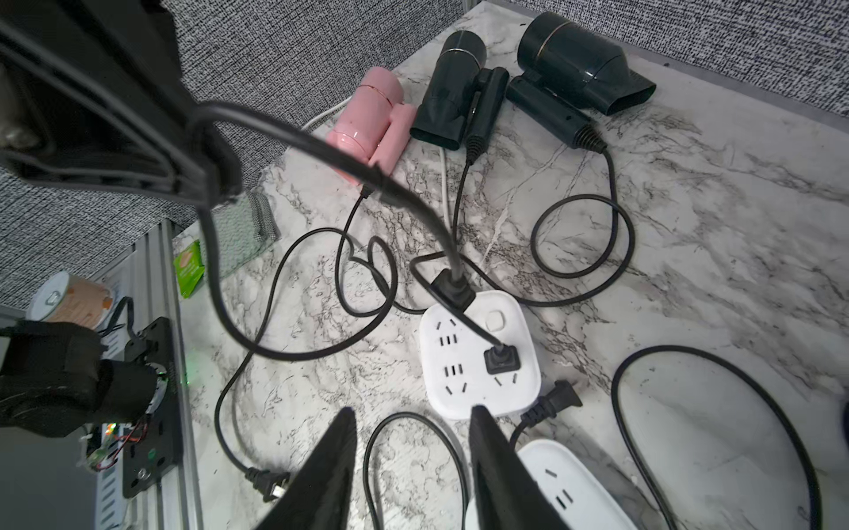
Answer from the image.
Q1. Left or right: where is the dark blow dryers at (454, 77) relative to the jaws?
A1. right

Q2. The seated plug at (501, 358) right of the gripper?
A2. Yes

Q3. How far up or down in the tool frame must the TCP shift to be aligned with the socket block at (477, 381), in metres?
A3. 0.112 down

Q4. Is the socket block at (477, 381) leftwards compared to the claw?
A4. No

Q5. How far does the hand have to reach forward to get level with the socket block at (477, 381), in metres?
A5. 0.120

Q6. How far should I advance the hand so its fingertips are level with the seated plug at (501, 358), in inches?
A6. 4.8

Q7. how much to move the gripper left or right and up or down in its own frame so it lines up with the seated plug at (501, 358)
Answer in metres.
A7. 0.070 right, 0.090 down

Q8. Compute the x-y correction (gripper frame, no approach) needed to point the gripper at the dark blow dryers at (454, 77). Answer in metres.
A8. 0.051 right, 0.111 up

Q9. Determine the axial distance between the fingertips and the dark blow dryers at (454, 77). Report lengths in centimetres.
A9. 38.8

